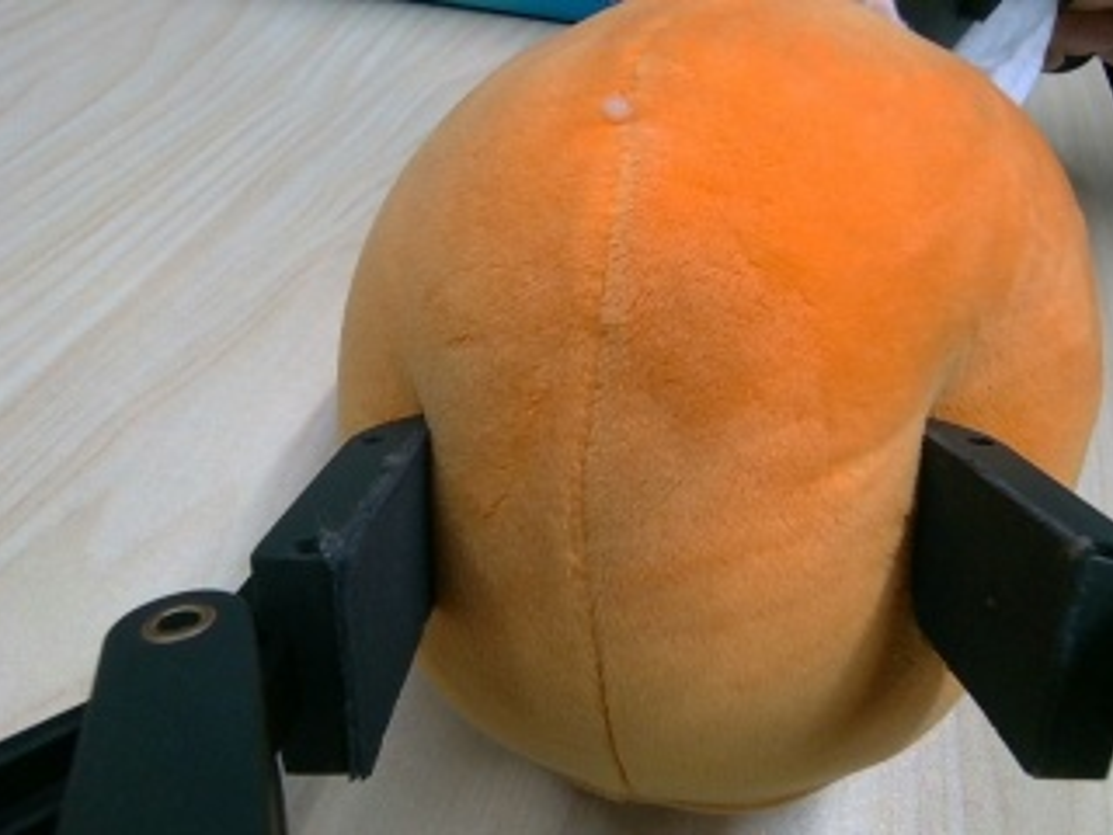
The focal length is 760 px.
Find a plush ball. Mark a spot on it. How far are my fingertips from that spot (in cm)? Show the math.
Where the fingertips would meet: pixel (662, 468), depth ~ 11.4 cm
Plush ball: pixel (714, 380), depth ~ 7.4 cm
Ahead = object depth - fingertip depth = 7.4 - 11.4 = -4.0 cm
Right of the fingertips ~ 0.2 cm
Down from the fingertips ~ -1.1 cm
Total distance = sqrt(ahead**2 + right**2 + down**2) = sqrt((-4.0)**2 + 0.2**2 + (-1.1)**2) = 4.2 cm
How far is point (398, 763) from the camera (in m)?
0.128
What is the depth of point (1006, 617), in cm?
7.2
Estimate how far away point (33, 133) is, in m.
0.219
